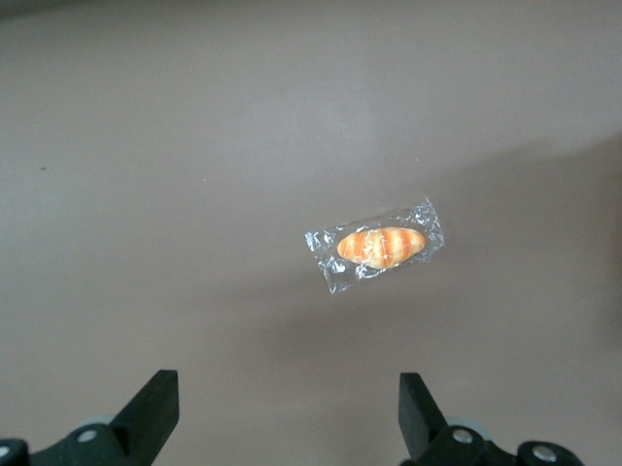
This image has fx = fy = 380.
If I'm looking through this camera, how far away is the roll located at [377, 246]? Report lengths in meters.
0.600 meters
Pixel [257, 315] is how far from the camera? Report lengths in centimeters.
63.4 centimeters
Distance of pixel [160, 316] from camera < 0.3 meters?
no
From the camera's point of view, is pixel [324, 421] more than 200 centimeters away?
no
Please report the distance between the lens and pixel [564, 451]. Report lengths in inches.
4.0 inches
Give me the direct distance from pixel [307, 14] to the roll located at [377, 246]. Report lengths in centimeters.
36.7 centimeters
